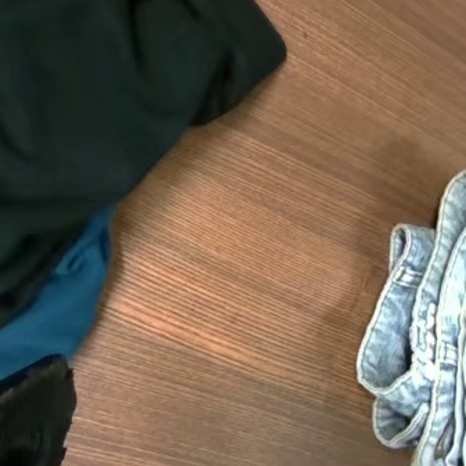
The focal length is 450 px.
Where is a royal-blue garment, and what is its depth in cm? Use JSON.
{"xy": [46, 332], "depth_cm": 21.8}
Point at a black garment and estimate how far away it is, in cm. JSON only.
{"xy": [39, 72], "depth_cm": 18.7}
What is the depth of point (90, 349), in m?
0.25
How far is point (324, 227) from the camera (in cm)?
31.1
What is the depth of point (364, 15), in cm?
33.5
